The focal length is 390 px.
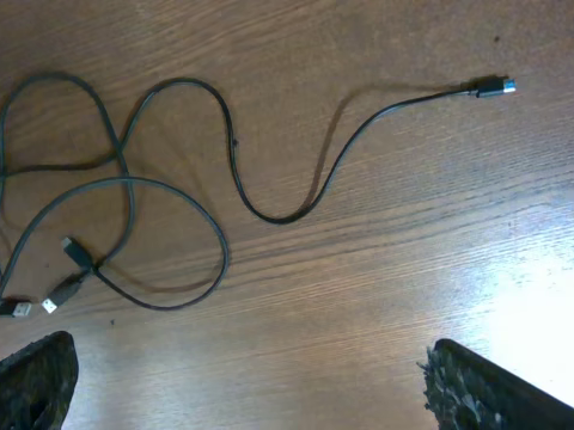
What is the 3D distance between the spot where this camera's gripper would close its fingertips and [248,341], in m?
0.26

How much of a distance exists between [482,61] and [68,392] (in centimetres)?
29.0

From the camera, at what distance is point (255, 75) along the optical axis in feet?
0.91

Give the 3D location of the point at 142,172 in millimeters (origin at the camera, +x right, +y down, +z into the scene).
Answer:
(-115, -34, 302)

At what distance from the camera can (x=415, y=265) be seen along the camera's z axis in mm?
306

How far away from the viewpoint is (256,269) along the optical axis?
12.48 inches

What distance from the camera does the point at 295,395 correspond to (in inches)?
13.70

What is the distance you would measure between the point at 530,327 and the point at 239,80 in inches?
11.41

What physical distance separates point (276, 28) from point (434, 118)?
0.13 metres

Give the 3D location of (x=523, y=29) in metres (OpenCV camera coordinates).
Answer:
(0.150, -0.119, 0.258)

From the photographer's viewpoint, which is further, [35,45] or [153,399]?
[153,399]

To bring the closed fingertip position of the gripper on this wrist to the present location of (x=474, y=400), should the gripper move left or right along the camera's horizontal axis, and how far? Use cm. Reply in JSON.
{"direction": "right", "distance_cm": 4.4}

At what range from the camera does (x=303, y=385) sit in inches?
13.55

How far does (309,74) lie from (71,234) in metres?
0.24

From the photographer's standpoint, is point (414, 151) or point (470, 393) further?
point (414, 151)

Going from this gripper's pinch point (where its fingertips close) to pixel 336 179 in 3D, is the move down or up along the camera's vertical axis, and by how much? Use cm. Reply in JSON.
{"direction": "up", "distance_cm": 6.1}

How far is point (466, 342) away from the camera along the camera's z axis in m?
0.32

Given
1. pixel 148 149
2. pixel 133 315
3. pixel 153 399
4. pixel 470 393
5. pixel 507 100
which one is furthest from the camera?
pixel 153 399

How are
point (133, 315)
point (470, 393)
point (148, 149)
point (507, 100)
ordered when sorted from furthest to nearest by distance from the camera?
point (133, 315) > point (148, 149) > point (507, 100) > point (470, 393)

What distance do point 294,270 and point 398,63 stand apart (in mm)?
169

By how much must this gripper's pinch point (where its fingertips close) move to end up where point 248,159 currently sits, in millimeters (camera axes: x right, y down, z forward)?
(-22, -77, 198)

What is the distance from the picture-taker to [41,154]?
30.4cm

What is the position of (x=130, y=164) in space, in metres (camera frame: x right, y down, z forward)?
(-0.125, -0.041, 0.301)

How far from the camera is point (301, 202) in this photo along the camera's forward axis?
29.9cm

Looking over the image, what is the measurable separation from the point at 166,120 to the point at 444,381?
26.1cm

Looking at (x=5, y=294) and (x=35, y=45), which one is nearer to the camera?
(x=35, y=45)

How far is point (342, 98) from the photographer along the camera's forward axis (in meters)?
0.28
